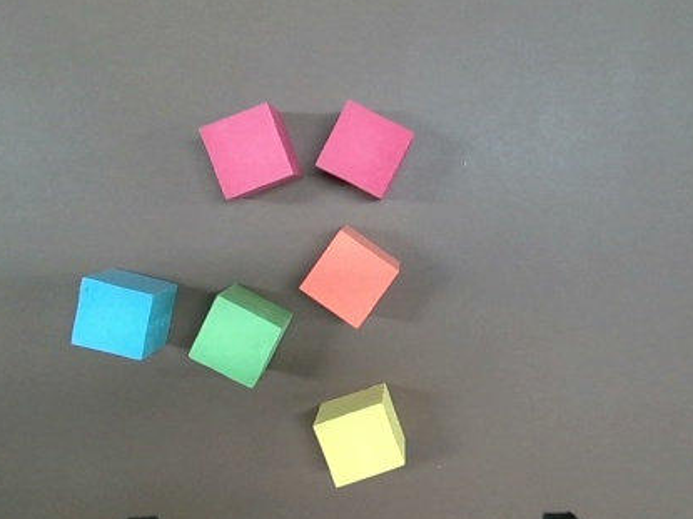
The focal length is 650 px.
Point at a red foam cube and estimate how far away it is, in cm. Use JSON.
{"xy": [249, 144], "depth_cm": 51.0}
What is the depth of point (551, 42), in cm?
55.0
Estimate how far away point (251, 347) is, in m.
0.533
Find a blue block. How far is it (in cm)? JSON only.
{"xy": [122, 306], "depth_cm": 52.9}
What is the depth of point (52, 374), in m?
0.603
